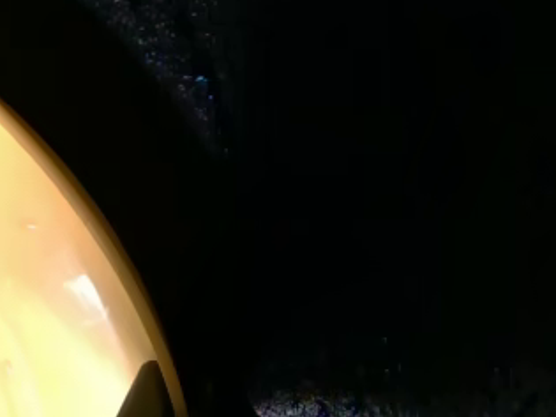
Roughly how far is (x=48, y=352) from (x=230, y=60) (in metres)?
0.061

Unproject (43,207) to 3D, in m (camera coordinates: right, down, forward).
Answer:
(-0.040, 0.000, 0.094)

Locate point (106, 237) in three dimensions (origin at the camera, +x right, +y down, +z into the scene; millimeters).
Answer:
(-29, 5, 94)

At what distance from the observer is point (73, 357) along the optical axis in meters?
0.099

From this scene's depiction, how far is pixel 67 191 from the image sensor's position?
0.093 m

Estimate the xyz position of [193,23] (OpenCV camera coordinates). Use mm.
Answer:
(-13, -28, 86)

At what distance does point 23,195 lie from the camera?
3.67 inches

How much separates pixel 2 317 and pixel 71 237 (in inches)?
0.85

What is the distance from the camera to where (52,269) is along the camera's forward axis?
96 millimetres

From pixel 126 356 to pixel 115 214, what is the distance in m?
0.025

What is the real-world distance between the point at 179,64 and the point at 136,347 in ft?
0.158

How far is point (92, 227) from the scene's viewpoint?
0.094 m

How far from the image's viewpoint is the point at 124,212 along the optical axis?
9.5 cm

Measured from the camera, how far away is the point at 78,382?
10.0 cm

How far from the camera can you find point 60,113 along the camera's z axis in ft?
0.302

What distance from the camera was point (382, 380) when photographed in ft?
0.329

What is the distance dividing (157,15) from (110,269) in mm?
43
